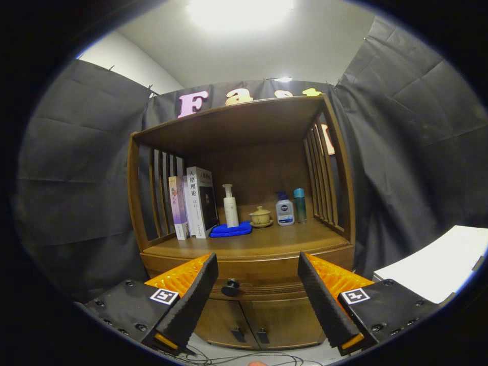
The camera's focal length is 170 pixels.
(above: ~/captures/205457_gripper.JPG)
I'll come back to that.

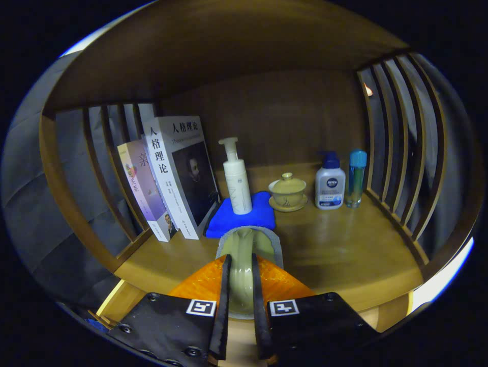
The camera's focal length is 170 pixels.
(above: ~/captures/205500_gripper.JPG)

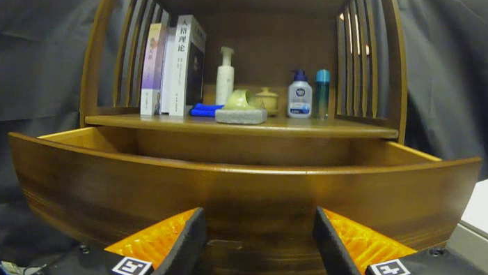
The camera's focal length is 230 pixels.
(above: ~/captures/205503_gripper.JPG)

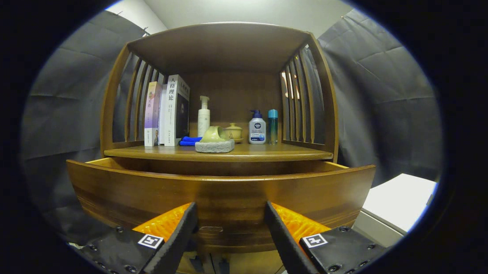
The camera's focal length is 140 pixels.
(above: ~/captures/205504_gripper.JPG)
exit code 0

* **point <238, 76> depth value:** 61.6 cm
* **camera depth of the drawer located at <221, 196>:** 13.6 cm
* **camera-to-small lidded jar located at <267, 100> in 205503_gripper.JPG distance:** 57.0 cm
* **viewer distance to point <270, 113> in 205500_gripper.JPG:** 35.8 cm
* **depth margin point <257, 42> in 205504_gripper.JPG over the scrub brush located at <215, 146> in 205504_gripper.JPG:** 10.0 cm
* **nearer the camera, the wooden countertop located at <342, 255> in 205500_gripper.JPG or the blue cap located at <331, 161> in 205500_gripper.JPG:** the wooden countertop
